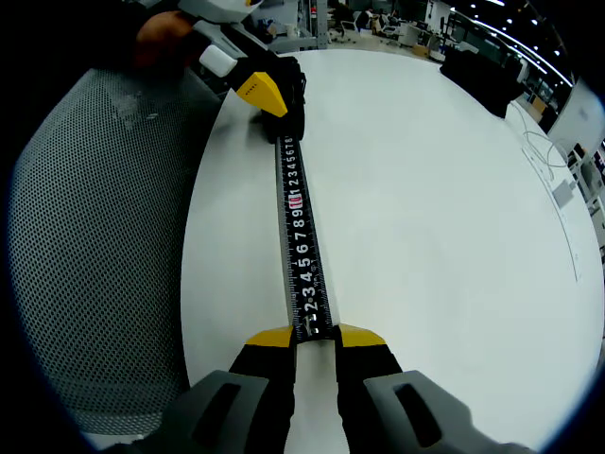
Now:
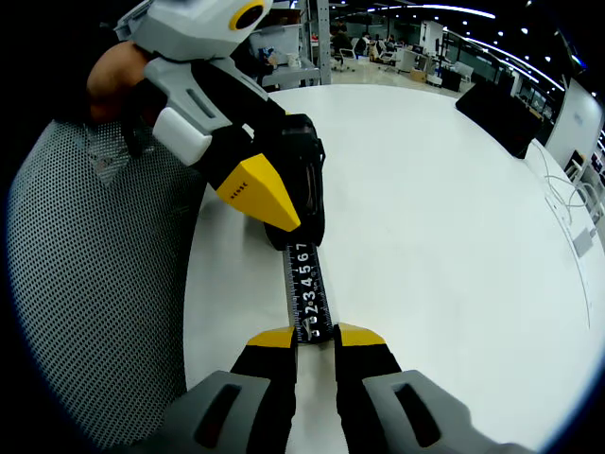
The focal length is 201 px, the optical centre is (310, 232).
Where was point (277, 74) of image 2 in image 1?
[276, 42]
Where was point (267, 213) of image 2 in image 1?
[267, 101]
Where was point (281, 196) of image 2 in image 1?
[276, 93]
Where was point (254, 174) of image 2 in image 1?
[261, 79]
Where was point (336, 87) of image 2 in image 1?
[330, 51]
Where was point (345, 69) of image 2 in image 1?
[346, 40]
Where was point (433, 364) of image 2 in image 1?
[401, 230]
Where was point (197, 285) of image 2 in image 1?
[209, 176]
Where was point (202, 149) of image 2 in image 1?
[232, 66]
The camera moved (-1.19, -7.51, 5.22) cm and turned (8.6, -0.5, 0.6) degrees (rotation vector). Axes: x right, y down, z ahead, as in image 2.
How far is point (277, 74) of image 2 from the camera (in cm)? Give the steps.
Same point in image 1: (276, 42)
Lens distortion: too large to triangulate
Depth by eye: about 72.6 cm
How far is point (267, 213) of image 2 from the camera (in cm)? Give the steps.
Same point in image 1: (267, 101)
Lens distortion: too large to triangulate
Depth by eye: about 10.8 cm
